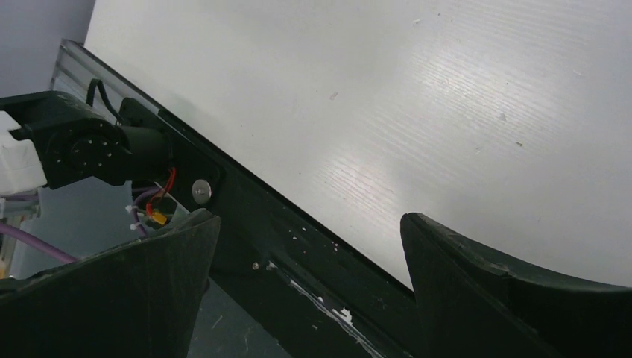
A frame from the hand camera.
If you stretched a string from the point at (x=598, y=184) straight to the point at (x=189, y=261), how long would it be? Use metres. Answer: 0.256
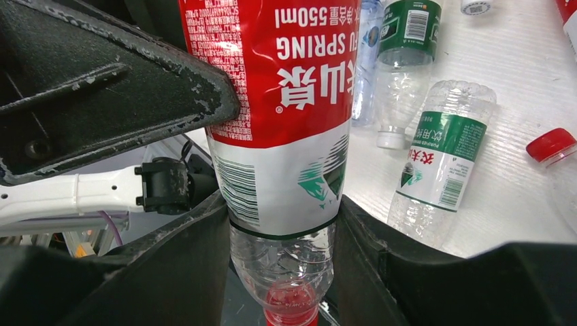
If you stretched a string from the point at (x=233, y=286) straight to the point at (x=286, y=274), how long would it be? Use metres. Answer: 0.032
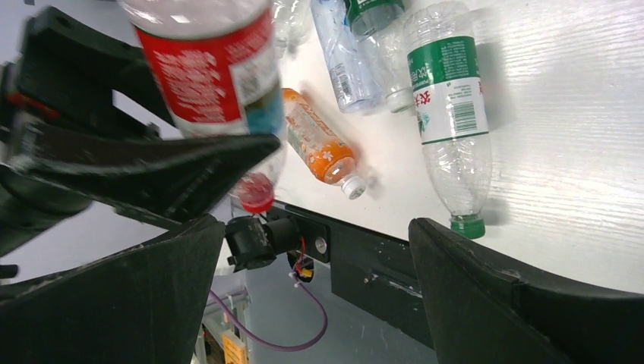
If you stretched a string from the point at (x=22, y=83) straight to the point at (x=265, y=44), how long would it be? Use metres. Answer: 0.118
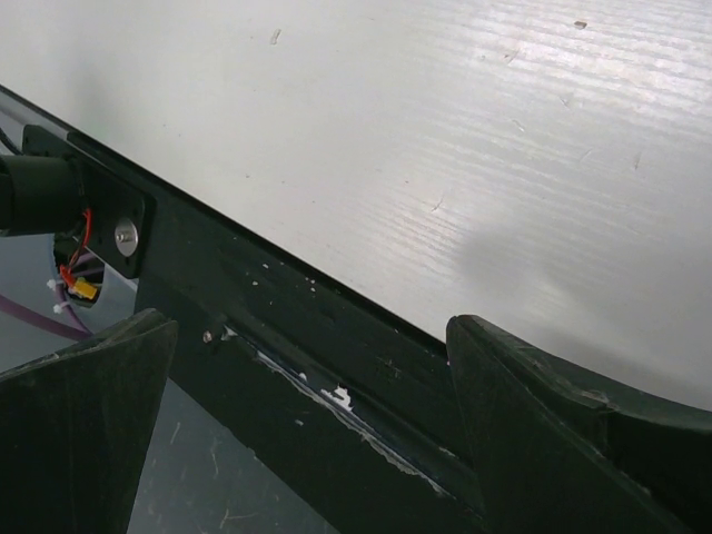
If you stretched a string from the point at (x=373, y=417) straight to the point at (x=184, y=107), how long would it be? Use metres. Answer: 0.232
